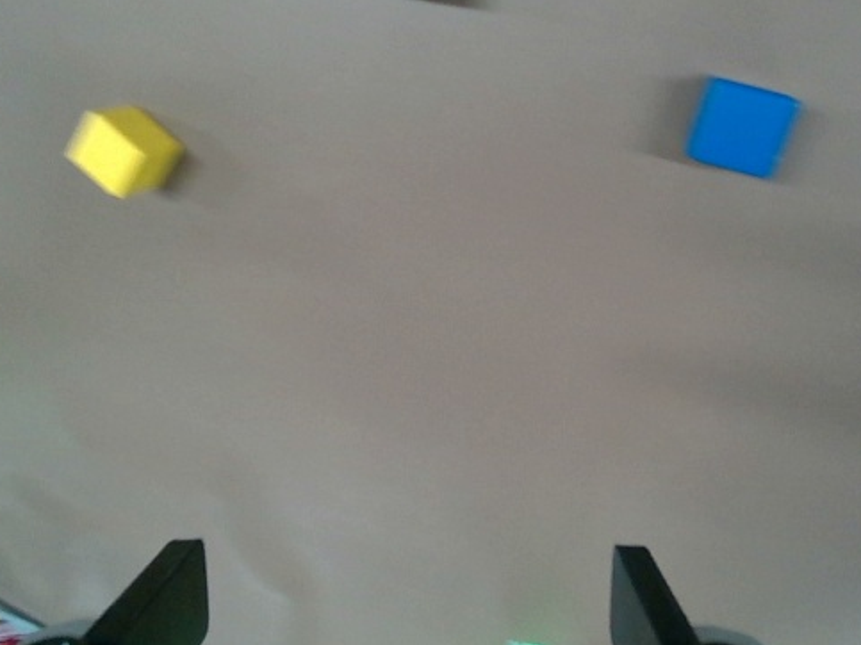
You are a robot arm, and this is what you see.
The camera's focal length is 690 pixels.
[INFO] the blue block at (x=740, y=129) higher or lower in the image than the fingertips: higher
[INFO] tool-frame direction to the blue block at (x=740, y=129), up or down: up
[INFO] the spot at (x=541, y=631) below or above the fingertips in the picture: below
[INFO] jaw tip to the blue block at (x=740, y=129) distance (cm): 35
